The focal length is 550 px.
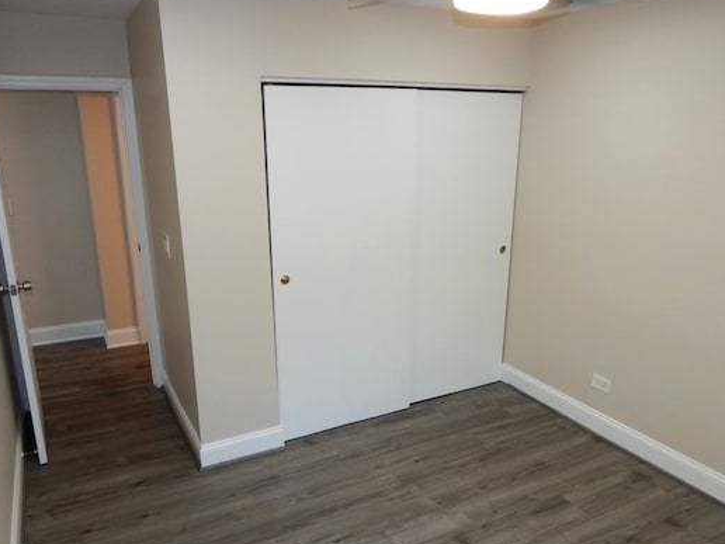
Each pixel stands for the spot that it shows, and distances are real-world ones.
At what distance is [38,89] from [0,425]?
1.75 metres

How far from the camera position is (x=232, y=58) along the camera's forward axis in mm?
2506

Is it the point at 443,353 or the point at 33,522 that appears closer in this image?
the point at 33,522

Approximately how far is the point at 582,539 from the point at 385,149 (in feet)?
6.91

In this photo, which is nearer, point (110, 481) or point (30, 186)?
point (110, 481)

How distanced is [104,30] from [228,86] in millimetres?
1065

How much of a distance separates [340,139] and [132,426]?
2083mm

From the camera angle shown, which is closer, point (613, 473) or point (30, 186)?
point (613, 473)

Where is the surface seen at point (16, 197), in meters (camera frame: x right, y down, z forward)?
(-2.72, -0.58, 4.36)

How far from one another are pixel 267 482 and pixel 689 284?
2267 mm

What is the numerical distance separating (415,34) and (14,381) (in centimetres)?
302

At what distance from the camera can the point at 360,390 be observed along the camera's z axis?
326cm

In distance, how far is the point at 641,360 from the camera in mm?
2861

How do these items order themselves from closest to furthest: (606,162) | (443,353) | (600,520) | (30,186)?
(600,520), (606,162), (443,353), (30,186)

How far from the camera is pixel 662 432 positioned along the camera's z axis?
2797 mm

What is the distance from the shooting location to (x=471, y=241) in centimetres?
346

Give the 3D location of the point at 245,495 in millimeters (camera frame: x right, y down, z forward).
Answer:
(-569, 1084, 2625)

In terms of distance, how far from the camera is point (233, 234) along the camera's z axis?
8.78ft

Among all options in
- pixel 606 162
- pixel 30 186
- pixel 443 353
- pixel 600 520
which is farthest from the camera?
pixel 30 186

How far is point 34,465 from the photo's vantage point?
113 inches

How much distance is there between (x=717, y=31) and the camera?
93.8 inches

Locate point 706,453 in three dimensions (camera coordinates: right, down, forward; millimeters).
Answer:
(1665, 879, 2608)

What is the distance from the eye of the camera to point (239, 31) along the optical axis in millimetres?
2494
